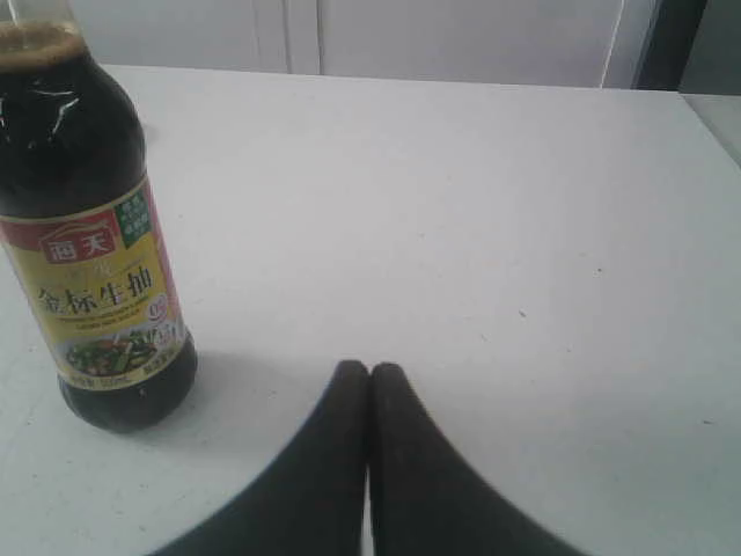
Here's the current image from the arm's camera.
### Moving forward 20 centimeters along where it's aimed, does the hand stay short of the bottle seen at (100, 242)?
no

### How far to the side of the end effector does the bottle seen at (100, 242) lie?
About 10.3 centimeters to the left.

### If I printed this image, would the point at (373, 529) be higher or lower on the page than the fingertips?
The point at (373, 529) is lower in the image.

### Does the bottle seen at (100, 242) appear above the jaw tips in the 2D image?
Yes.

